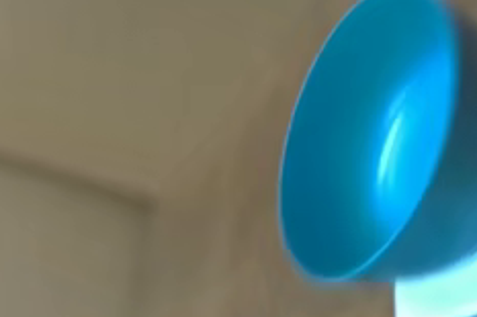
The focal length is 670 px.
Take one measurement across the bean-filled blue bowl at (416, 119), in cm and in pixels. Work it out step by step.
Physical size ≈ 14.9 cm
Edge pixels: (340, 282), (469, 24)
Apparent size = √((469 − 340)² + (282 − 24)²) = 288 px
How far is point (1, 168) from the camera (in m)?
1.12
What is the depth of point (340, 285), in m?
0.52
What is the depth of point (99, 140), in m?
1.03
